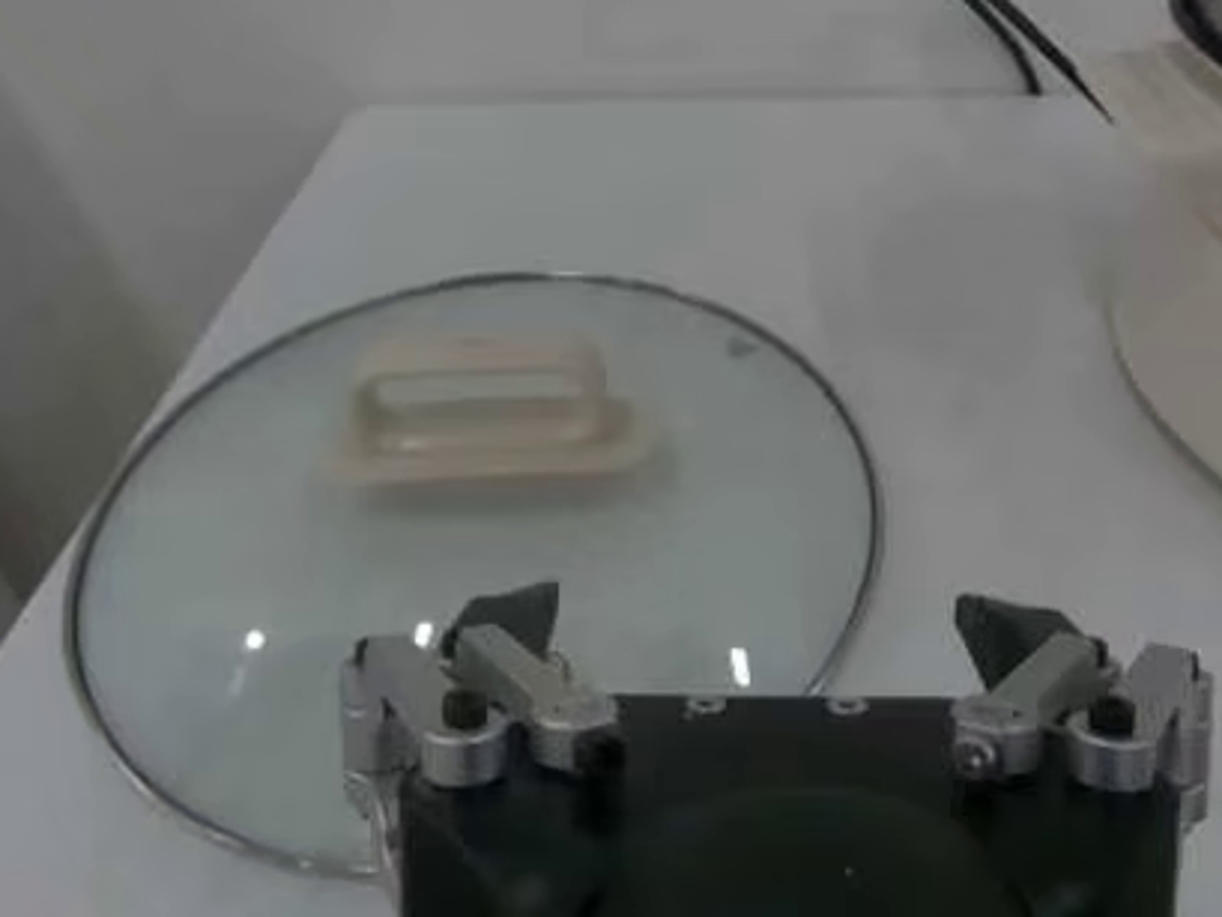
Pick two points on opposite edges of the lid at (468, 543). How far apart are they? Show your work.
Physical size: about 28.0 cm
Endpoints: (85, 699), (835, 395)
Apparent size = sqrt((835 - 85)^2 + (699 - 395)^2) = 809 px
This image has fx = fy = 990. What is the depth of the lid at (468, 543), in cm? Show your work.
Distance from the camera = focal length * physical size / apparent size = 990 * 28.0 / 809 = 34.3 cm
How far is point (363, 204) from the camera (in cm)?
53.9
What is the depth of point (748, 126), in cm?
61.8
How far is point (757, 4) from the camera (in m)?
0.619
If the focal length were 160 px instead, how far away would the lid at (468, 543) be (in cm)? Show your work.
Distance from the camera = focal length * physical size / apparent size = 160 * 28.0 / 809 = 5.5 cm
